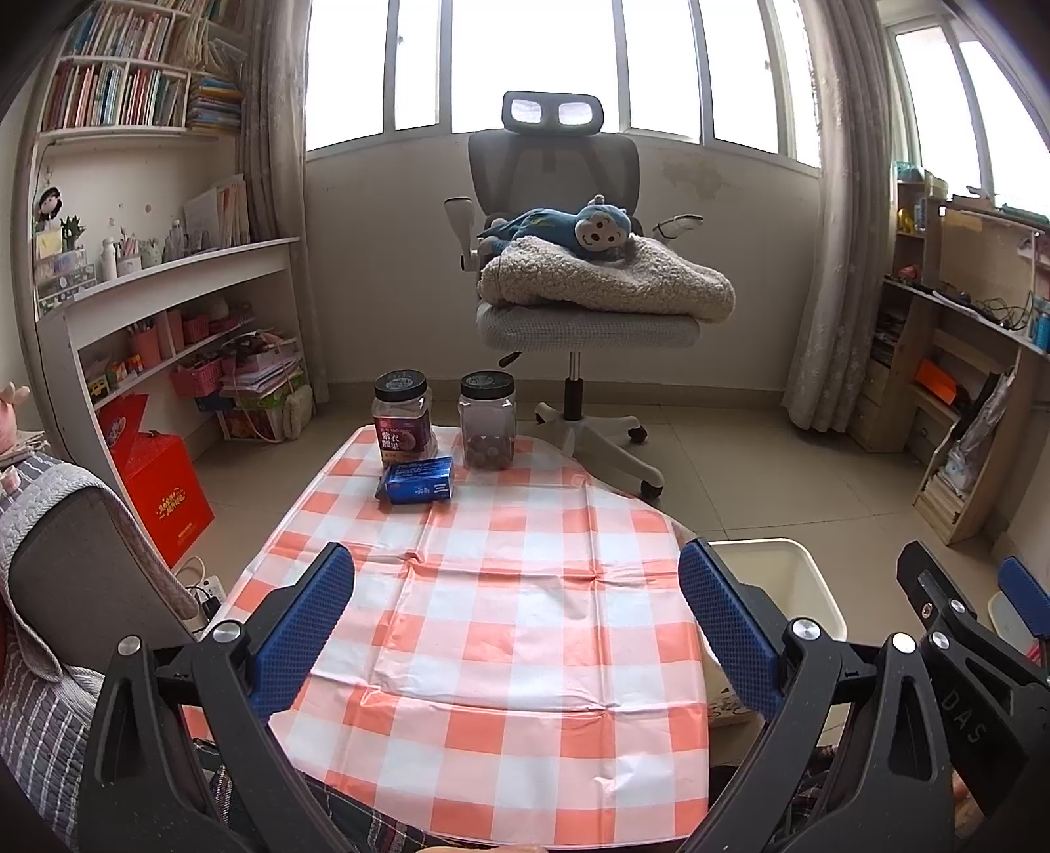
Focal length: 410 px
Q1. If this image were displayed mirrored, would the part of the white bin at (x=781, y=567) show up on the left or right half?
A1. Left

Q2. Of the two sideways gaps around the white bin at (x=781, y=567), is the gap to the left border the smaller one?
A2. No

